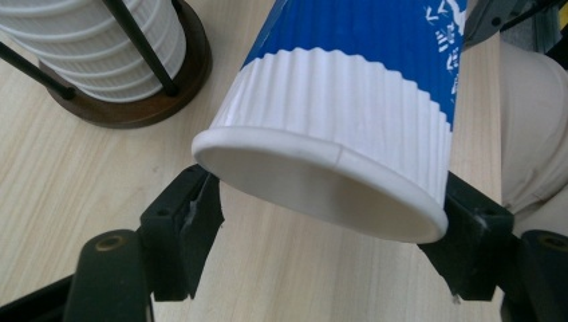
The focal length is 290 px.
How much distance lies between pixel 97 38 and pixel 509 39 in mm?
1320

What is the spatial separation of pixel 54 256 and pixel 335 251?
0.167m

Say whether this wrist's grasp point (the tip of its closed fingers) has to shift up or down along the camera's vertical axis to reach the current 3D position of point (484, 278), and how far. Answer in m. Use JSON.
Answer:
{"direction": "down", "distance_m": 0.020}

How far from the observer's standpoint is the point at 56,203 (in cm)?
17.7

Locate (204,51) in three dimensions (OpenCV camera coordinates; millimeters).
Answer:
(-55, -75, 200)

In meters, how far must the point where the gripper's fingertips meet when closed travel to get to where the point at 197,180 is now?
0.045

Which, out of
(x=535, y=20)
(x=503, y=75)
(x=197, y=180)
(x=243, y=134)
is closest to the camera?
(x=243, y=134)

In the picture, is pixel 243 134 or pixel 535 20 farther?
pixel 535 20

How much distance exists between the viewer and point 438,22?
0.060m

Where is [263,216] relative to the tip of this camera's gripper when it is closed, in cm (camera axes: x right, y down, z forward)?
(-2.3, 2.8, 7.0)

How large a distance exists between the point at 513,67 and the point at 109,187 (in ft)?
1.151

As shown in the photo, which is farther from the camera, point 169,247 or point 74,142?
point 74,142

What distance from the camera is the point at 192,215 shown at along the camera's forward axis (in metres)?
0.076

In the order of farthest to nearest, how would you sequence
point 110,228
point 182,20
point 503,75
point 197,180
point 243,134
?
point 503,75, point 182,20, point 110,228, point 197,180, point 243,134

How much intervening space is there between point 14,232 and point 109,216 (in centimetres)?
5.3

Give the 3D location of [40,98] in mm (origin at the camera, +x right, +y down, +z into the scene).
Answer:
(-163, -42, 193)

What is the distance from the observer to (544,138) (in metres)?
0.261

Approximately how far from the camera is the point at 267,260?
0.177 m

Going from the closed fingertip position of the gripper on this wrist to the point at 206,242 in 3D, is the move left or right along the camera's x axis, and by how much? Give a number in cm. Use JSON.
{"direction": "left", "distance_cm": 3.3}

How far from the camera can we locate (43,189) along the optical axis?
17.8 centimetres

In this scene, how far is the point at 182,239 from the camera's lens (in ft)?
0.230

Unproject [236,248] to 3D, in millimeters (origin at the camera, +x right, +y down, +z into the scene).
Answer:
(-29, 54, 178)

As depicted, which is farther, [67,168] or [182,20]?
[182,20]

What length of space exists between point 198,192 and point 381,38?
6.1 centimetres

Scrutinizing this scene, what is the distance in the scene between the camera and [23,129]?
0.187 meters

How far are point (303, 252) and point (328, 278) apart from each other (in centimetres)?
2.1

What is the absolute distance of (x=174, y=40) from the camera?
6.92 inches
